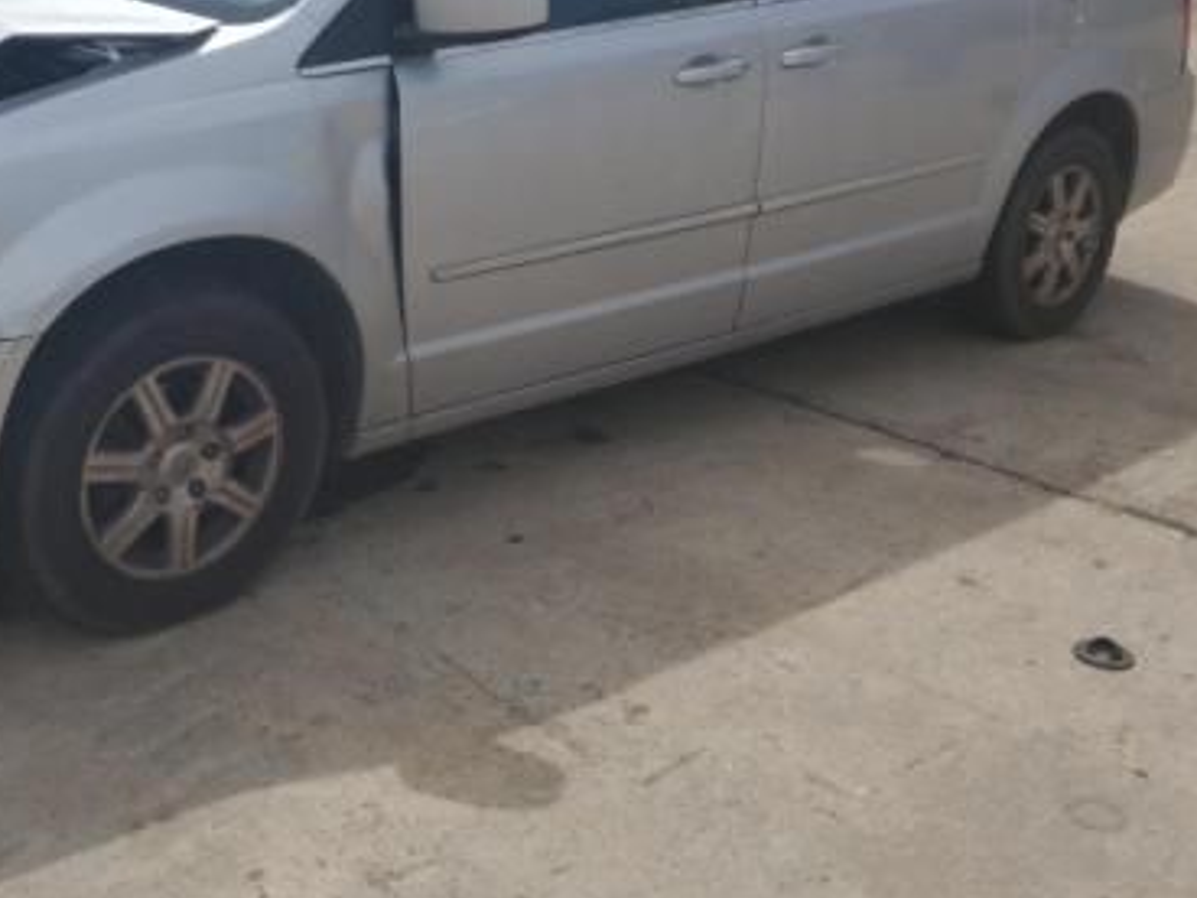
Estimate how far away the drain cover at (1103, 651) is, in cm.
342.6
